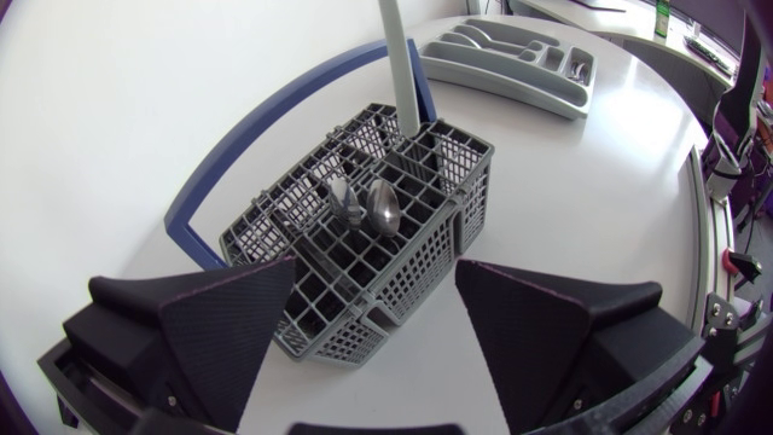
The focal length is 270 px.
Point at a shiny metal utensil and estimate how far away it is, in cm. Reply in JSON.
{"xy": [342, 198], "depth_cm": 18.6}
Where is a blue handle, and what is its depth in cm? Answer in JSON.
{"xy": [272, 109], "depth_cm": 14.3}
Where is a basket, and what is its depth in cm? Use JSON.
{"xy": [355, 306], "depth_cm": 17.3}
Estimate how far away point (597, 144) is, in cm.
31.1
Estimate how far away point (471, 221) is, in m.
0.253
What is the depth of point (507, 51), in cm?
51.4
